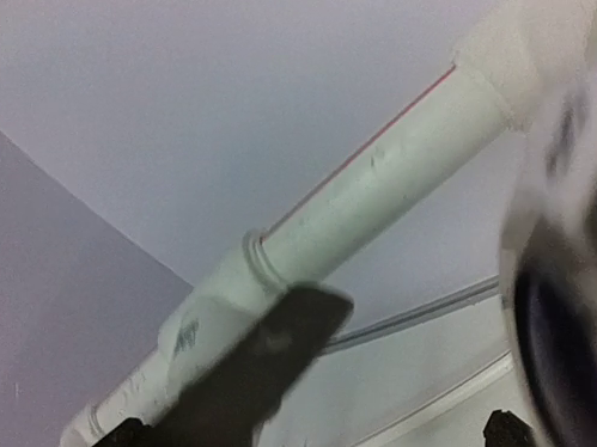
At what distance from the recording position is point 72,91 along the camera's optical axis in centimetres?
56.2

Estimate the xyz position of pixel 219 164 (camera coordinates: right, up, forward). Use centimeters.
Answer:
(-11.5, 8.6, 59.2)

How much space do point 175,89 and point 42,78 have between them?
261 mm

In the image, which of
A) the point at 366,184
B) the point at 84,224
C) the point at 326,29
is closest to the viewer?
the point at 366,184

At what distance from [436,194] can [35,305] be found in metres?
0.68

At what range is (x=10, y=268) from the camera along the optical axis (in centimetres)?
61.1

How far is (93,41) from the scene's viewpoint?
49.0cm

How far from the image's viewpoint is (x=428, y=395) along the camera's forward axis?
1.721 feet

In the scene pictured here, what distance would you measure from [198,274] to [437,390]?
50.4 centimetres

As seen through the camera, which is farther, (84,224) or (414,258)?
(84,224)

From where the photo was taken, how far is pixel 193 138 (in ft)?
1.87

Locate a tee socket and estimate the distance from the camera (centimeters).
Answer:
(201,322), 13.4 centimeters

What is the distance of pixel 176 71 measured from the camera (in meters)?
0.50

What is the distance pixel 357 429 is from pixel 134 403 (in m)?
0.51

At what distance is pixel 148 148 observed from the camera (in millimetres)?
605

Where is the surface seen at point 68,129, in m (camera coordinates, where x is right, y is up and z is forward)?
(-0.393, 0.162, 0.621)

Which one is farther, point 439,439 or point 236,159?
point 236,159

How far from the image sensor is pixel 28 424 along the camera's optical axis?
516mm
